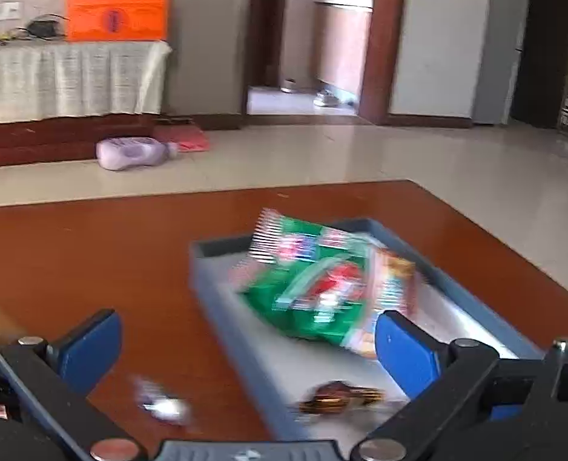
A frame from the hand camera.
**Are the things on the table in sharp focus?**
No, the things on the table look blurry.

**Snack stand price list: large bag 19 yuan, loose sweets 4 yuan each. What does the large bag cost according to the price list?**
19 yuan

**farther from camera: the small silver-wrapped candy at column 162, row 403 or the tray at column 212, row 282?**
the tray

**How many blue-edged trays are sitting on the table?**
There is one blue-edged tray on the table.

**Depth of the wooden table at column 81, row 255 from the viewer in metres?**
about 0.40 metres

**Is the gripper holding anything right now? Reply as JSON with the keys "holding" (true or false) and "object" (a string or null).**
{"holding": false, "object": null}

